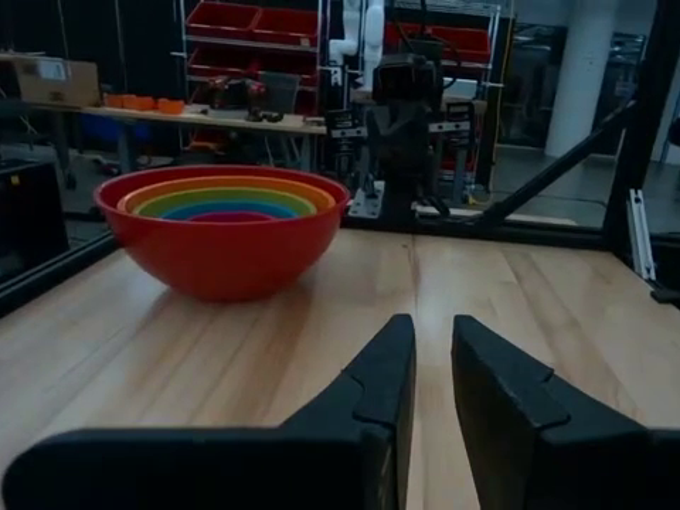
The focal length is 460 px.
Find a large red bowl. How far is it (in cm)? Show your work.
Pixel: (220, 255)
Edges: (114, 233), (335, 233)
Apparent size = 335 - 114 = 221 px
Actual size ≈ 20.5 cm
Distance from the camera = focal length × actual size / apparent size = 460 × 20.5 / 221 = 42.7 cm
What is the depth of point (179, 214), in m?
0.533
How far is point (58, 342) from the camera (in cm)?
39.9
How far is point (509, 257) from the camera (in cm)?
69.5
